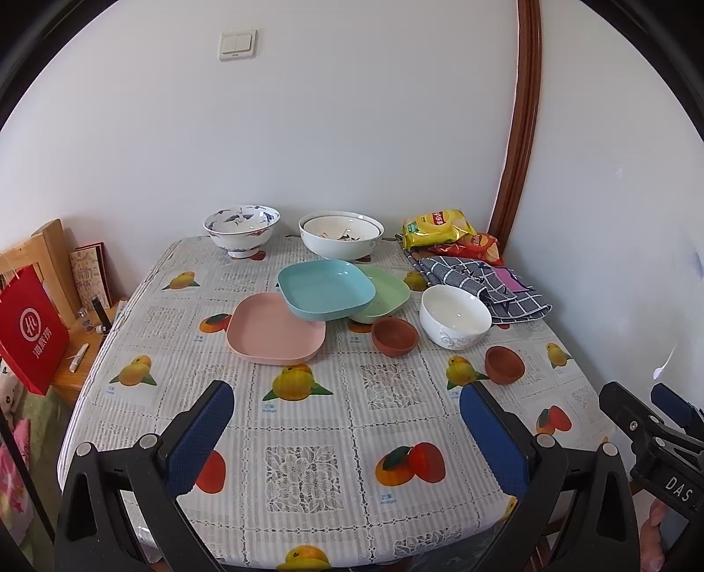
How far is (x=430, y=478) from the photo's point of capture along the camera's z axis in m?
0.25

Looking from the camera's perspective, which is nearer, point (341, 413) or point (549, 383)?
point (341, 413)

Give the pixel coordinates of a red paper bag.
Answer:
(33,331)

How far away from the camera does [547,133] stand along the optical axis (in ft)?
1.62

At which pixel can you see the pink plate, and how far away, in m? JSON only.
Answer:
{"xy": [275, 331], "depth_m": 0.400}

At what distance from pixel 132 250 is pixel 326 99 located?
0.70 m

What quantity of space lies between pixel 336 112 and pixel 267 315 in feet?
1.68

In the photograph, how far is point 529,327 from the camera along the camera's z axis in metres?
0.48

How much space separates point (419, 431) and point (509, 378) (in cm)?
16.0

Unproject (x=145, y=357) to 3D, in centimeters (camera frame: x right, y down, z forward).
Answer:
(-30.8, 7.8, 32.4)

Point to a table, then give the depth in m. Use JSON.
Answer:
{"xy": [309, 441], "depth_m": 0.275}

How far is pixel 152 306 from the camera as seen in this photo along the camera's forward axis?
0.41 metres

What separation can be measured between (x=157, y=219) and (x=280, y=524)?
2.530 feet

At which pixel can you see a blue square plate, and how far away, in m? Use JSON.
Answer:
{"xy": [324, 288], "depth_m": 0.444}

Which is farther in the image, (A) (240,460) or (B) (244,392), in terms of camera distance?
(B) (244,392)

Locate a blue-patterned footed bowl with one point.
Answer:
[240,229]

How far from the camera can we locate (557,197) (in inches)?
20.78

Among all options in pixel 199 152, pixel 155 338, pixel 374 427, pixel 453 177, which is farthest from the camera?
pixel 453 177

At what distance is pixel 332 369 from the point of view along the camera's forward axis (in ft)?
1.19

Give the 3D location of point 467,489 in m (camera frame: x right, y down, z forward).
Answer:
(0.137, 0.208, 0.233)

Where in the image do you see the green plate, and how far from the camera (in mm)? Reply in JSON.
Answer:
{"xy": [386, 295], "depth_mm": 501}

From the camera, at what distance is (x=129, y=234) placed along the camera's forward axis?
594 millimetres

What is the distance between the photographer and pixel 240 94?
1.529ft
